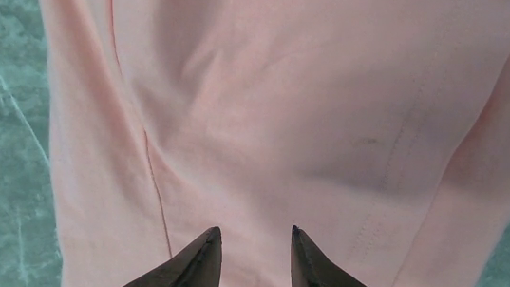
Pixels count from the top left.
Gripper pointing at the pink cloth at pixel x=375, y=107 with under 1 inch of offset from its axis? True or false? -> False.
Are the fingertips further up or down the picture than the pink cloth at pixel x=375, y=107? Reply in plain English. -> The fingertips are further down in the picture.
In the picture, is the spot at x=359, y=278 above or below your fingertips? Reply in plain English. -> The spot at x=359, y=278 appears below the fingertips in the picture.
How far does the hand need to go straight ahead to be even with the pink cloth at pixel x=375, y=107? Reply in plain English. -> Measured along the approach axis, the fingertips are short of the pink cloth at pixel x=375, y=107 by 54 millimeters.
